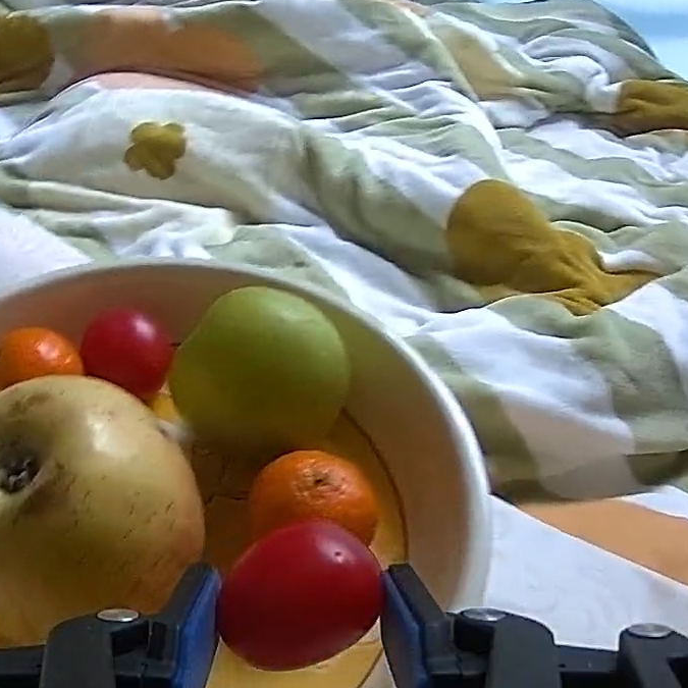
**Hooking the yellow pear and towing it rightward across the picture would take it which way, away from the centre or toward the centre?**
Toward the centre.

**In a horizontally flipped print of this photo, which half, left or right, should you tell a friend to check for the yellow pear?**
Right.

